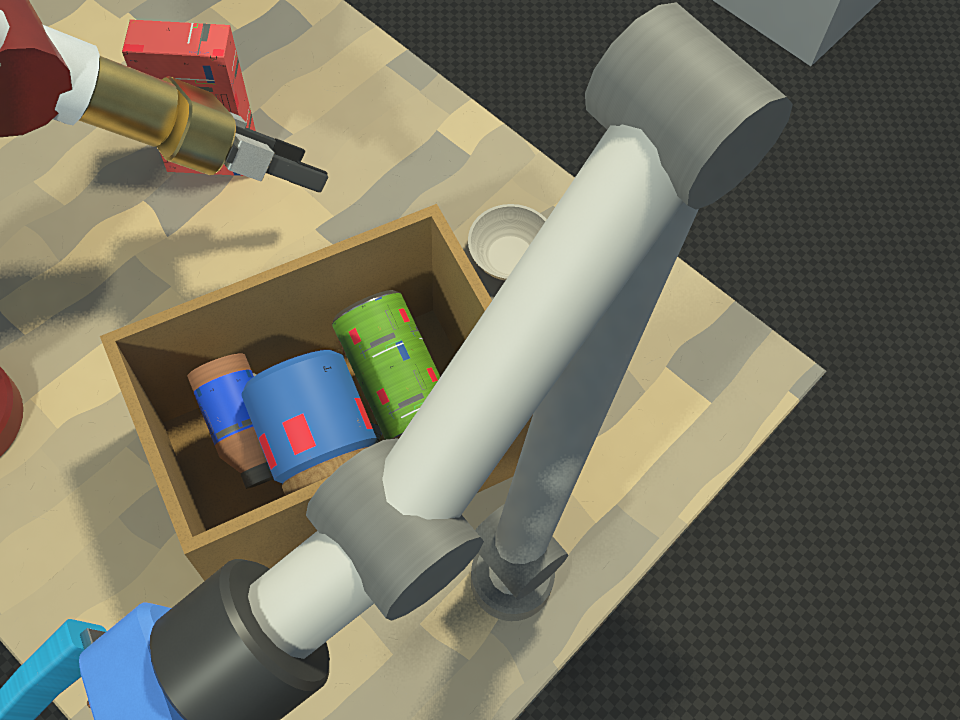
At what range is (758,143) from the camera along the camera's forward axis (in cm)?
42.9

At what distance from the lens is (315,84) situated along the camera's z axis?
1212 millimetres

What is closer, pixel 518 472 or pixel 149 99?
pixel 518 472

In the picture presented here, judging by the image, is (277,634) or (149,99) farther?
(149,99)

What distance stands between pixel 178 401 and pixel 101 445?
0.086 m

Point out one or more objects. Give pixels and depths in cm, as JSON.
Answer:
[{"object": "jar", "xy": [307, 418], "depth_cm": 84.1}, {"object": "bottle", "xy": [230, 416], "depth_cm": 89.5}]

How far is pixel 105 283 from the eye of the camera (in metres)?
1.091

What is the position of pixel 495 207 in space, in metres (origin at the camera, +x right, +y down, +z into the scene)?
(0.016, -0.155, 1.109)

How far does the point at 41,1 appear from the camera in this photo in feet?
4.112

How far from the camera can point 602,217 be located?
16.84 inches

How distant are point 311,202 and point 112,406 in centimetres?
29.2

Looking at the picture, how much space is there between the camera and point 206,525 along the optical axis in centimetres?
98.0

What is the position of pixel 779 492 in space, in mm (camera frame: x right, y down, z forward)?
(487, 216, 1771)

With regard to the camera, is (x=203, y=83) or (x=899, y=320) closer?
(x=203, y=83)

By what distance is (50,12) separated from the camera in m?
1.246

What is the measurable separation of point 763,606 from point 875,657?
0.591 ft

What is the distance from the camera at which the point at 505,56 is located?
2161mm

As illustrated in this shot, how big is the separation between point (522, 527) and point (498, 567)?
86 mm
